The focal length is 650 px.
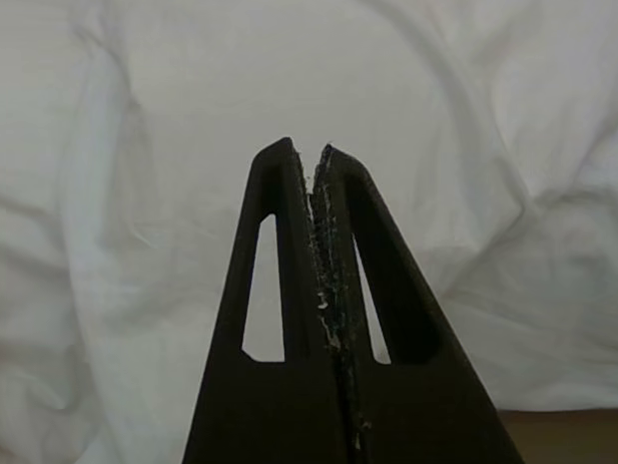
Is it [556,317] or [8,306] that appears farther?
[556,317]

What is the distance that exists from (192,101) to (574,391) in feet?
1.304

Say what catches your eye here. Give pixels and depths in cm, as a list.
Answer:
- duvet (22, 83): 42.2 cm

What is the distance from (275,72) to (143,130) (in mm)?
82

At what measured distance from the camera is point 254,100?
36.0 centimetres

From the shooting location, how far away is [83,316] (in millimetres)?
366

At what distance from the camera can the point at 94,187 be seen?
1.261 feet

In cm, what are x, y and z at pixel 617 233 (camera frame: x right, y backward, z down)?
(20.7, -45.2, 0.0)

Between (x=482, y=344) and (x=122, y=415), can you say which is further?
(x=482, y=344)

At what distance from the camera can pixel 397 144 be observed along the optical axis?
37.5 centimetres

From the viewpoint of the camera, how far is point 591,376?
1.790 ft

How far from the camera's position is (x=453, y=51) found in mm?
386

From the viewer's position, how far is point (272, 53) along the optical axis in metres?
0.369

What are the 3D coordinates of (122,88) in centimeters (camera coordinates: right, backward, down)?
(-11.0, -36.8, -8.4)

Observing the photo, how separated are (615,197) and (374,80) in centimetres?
18.8

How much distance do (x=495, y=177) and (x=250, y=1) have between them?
180mm

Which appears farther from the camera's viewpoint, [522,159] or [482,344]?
[482,344]

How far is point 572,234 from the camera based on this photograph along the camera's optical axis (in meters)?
0.446
